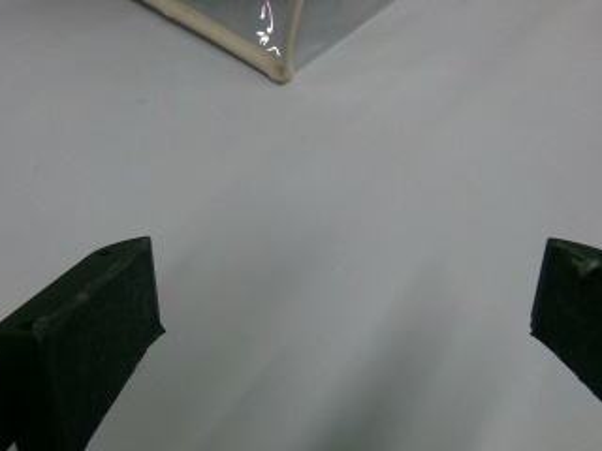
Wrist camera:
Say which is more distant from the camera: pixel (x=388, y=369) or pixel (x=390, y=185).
Pixel (x=390, y=185).
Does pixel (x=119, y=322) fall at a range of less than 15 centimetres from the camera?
Yes.
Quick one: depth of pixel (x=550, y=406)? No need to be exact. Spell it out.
Fifteen centimetres.
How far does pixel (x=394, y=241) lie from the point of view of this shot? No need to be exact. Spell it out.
Eighteen centimetres.
